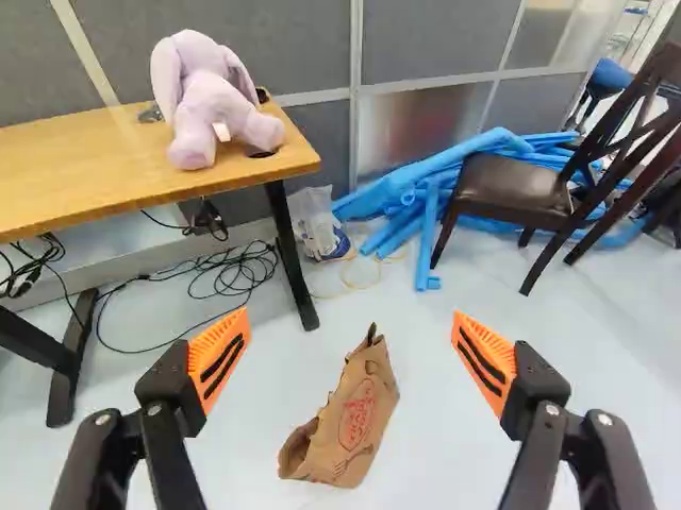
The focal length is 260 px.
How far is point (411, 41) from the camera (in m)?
1.08
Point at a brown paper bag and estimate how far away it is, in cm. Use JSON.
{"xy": [332, 451], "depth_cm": 59.1}
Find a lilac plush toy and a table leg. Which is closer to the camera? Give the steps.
Lilac plush toy: pixel (202, 84), depth ≈ 50.9 cm
Table leg: pixel (275, 190), depth ≈ 73.8 cm
Compare the depths: 50.9 < 73.8
Answer: lilac plush toy
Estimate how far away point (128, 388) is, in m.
0.89
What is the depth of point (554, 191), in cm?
98.9
